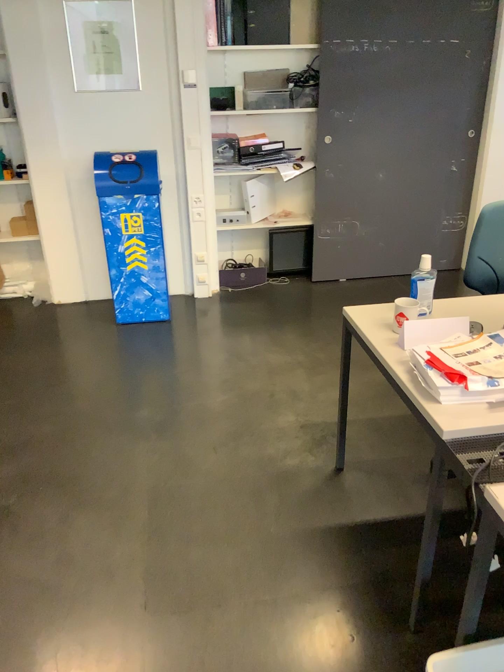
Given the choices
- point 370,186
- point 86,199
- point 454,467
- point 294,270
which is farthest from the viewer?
point 294,270

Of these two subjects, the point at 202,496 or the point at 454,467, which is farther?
the point at 202,496

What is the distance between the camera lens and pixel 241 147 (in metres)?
4.05

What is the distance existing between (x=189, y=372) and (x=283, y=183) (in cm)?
193

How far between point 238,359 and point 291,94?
6.61 ft

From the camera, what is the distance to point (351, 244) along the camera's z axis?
14.1 feet

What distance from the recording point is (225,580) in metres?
1.85

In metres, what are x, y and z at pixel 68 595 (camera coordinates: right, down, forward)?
(-0.59, 0.86, 1.81)

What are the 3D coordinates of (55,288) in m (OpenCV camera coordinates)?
(-1.42, -0.29, 4.06)

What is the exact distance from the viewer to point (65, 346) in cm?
348

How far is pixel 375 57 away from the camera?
3.77 metres

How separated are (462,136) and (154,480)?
3347 millimetres

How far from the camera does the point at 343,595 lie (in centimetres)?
178

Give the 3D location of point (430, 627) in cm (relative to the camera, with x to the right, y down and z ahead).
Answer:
(54, 90, 168)

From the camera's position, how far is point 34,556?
1.96 metres

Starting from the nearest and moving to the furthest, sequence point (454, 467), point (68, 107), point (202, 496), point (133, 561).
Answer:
point (454, 467) → point (133, 561) → point (202, 496) → point (68, 107)

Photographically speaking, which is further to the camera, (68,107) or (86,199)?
(86,199)

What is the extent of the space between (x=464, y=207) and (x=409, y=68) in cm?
114

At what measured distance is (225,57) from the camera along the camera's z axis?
12.7ft

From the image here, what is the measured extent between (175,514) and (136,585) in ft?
1.10

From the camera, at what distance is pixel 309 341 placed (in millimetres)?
3453

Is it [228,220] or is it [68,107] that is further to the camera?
[228,220]

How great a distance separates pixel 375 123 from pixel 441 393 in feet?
9.84
